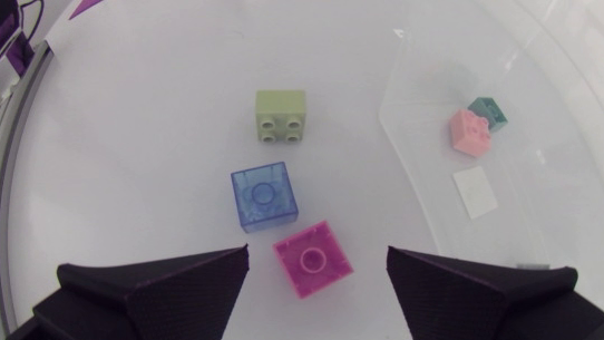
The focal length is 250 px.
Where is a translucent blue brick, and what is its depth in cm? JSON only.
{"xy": [268, 210], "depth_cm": 13.3}
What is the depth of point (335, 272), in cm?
12.5
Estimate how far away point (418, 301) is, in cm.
7.4
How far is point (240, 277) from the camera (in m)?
0.099
